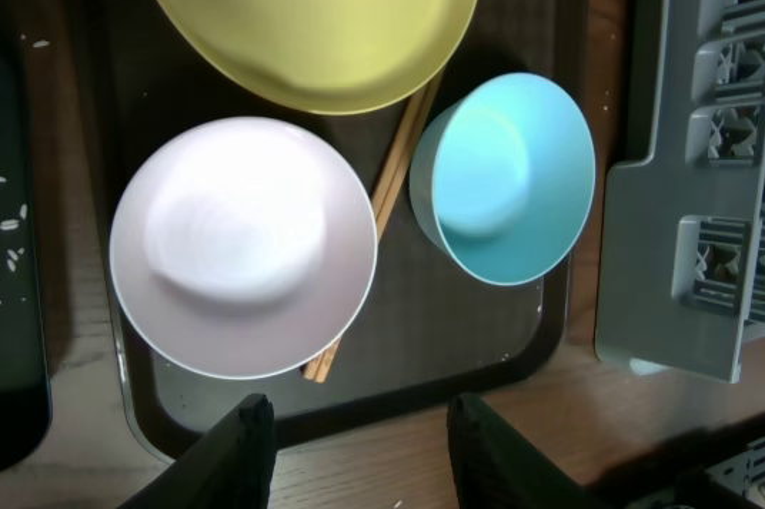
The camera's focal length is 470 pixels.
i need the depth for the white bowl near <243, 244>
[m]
~0.249 metres

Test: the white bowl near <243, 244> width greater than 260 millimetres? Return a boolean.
False

